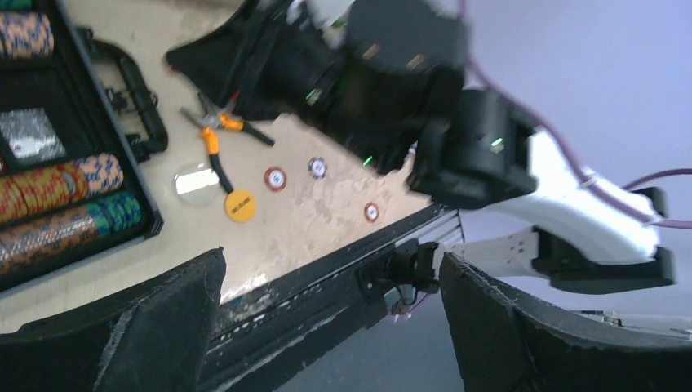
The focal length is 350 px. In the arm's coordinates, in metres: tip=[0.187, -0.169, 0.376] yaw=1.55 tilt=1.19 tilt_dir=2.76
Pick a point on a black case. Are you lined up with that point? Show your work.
Black case: pixel (54, 83)
Spot straight below the gripper: (135, 265)
Gap right in the picture ≈ -0.104 m
Gap up in the picture ≈ 0.192 m
Picture right, in the arm's axes = (cos(yaw), sin(yaw)) = (cos(1.55), sin(1.55)) = (0.021, 1.000)
Picture up, in the arm's axes = (-sin(yaw), cos(yaw)) = (-1.000, 0.021)
Move = gap right × picture right + gap up × picture up = -0.104 × (0.021, 1.000) + 0.192 × (-1.000, 0.021) = (-0.194, -0.100) m
Goal = tip + move = (0.187, -0.169) + (-0.194, -0.100) = (-0.007, -0.269) m
Length of the move = √((-0.194)² + (-0.100)²) = 0.218 m
Lined up (within 0.02 m)? 0.218 ≥ 0.02, so no
